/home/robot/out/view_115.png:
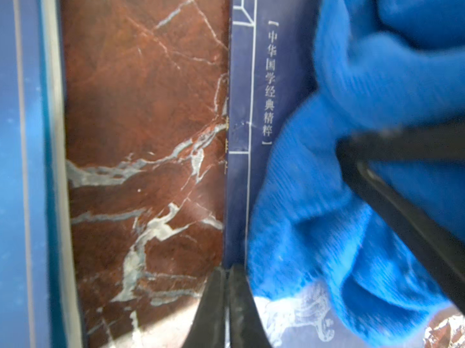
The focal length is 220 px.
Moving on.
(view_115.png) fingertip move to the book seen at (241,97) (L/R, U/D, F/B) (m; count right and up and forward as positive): (0.01, 0.07, 0.03)
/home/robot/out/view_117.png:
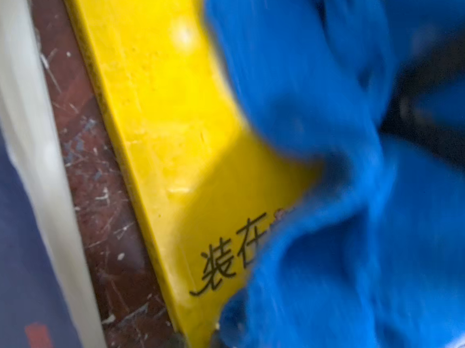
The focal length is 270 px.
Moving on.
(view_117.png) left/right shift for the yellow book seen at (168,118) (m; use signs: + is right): -0.01
